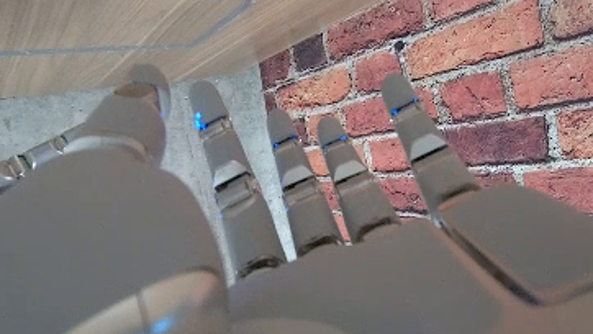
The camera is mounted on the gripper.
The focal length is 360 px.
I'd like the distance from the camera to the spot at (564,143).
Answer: approximately 0.483 m
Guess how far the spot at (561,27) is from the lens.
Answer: approximately 0.454 m
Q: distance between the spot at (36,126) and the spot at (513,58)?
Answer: approximately 0.738 m
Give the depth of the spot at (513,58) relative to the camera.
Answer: approximately 0.497 m
